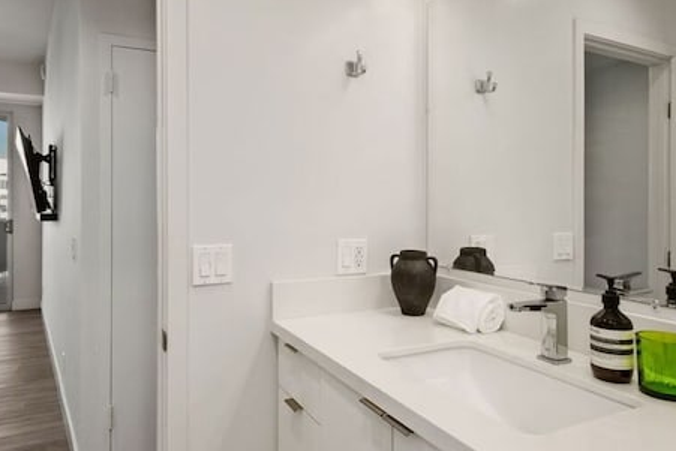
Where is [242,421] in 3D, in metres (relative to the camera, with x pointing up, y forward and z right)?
(-0.64, 1.60, -0.32)

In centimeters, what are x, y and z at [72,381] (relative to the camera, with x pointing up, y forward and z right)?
(-86, 266, -147)

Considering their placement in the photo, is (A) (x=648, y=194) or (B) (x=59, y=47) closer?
(A) (x=648, y=194)

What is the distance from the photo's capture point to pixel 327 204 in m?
1.72

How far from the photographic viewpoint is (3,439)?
8.91 feet

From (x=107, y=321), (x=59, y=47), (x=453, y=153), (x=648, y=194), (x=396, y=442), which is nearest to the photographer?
(x=396, y=442)

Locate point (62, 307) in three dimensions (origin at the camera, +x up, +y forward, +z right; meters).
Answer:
(-0.57, 3.29, -1.91)

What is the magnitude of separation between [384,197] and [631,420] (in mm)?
1074

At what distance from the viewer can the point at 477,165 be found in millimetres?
1730

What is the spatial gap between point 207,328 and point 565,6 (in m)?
1.48

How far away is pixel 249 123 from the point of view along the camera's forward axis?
1561mm

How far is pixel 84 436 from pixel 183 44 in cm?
195

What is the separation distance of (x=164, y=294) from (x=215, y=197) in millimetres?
340

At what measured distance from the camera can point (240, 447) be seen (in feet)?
5.24

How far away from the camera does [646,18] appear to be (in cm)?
121

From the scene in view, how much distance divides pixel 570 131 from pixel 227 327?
3.99 feet

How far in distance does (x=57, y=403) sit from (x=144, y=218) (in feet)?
5.61

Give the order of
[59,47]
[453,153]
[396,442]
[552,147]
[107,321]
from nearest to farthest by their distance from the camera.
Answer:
[396,442], [552,147], [453,153], [107,321], [59,47]

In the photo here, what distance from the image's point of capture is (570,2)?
1.43 meters

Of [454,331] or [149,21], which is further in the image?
[149,21]

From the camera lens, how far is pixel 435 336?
58.4 inches

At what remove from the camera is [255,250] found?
1.60m

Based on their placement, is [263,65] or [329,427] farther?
[263,65]
